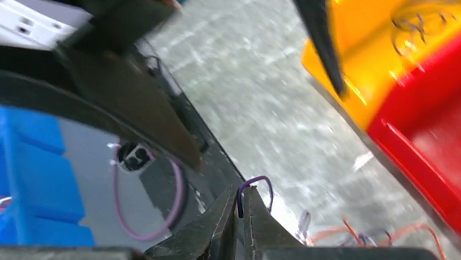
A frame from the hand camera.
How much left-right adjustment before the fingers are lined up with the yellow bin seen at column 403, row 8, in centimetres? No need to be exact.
18 right
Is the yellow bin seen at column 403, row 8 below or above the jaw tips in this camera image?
above
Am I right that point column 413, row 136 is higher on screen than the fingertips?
yes
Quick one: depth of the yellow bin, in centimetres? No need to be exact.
37
